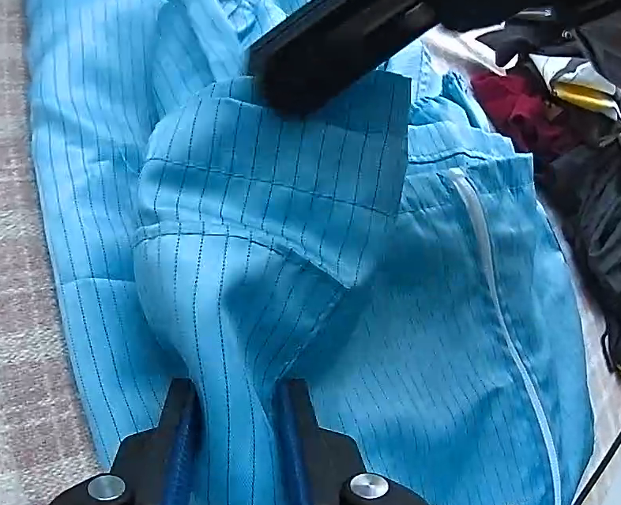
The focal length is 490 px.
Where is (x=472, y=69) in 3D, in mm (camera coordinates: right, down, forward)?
(179, -196, 480)

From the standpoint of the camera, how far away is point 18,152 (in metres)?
0.14

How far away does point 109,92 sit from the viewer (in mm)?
159

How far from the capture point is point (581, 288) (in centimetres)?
46.1

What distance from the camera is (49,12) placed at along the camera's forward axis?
161mm

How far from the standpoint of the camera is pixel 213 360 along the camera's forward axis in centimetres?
10.5

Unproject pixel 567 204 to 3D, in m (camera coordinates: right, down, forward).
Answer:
(0.282, -0.052, 0.476)

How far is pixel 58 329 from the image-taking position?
127 millimetres

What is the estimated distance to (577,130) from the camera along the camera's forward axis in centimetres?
45.2

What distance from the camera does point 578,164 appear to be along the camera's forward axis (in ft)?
1.49

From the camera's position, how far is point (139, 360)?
0.414 ft

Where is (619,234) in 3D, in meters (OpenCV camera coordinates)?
(0.325, -0.020, 0.434)
